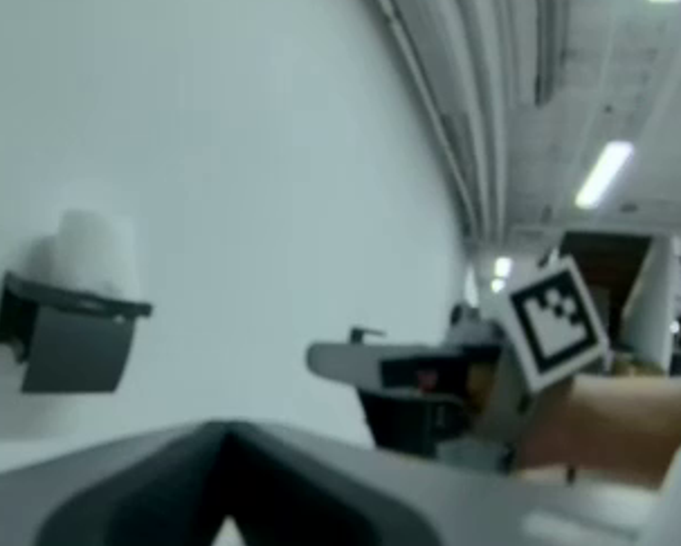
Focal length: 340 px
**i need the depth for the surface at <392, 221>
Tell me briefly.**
It's 162.0 centimetres away.

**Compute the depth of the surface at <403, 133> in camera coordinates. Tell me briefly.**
175.5 centimetres, roughly.

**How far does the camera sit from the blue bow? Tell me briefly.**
I don't see any blue bow in this image.

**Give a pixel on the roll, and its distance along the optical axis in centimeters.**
<93, 250>, 30.8 centimetres

